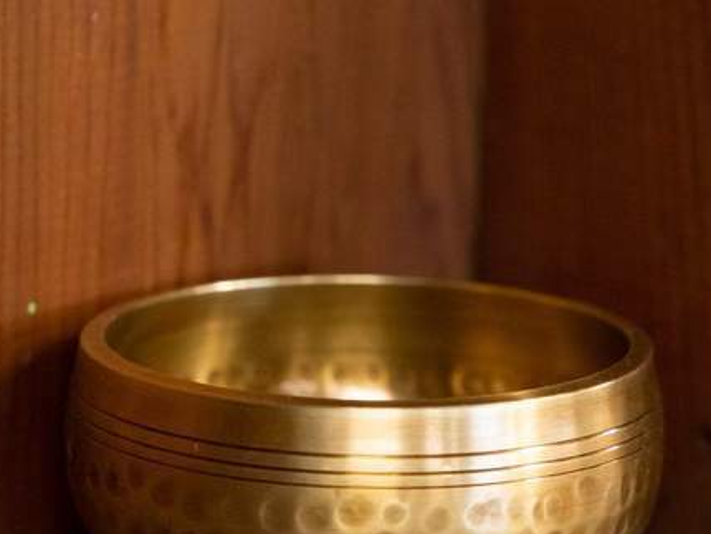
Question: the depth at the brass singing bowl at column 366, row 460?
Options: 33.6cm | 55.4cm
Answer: 55.4cm

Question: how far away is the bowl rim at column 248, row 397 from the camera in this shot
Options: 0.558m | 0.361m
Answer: 0.558m

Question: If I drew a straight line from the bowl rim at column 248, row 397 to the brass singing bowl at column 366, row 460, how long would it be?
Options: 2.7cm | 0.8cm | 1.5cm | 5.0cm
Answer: 2.7cm

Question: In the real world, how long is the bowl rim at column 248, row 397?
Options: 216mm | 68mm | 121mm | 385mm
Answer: 121mm

